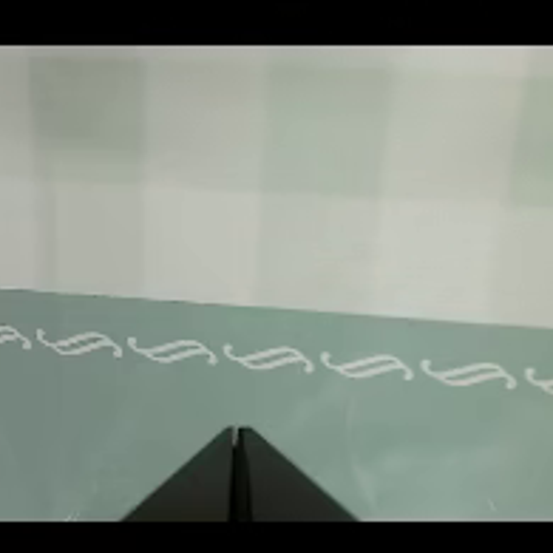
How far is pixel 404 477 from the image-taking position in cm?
25.9

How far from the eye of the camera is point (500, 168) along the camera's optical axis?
0.232 meters

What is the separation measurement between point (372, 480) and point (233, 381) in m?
0.069

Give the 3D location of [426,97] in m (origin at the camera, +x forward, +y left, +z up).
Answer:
(0.226, -0.050, 0.060)

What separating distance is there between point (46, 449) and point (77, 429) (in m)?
0.017

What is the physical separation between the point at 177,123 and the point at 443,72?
91 millimetres

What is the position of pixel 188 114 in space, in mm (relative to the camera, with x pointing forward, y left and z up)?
(230, 31, 57)

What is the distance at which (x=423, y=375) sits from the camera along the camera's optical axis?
251 mm

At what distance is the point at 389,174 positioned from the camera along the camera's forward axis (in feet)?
0.767

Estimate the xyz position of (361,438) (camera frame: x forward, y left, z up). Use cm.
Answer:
(25.7, -3.4, -6.4)

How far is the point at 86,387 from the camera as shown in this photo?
0.256 metres

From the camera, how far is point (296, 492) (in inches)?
5.62

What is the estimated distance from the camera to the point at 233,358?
0.252 metres

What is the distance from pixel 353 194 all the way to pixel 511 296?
2.71 inches

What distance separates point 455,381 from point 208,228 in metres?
0.110

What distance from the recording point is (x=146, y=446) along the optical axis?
0.261 meters

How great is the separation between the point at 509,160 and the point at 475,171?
0.037ft

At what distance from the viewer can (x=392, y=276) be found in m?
0.243
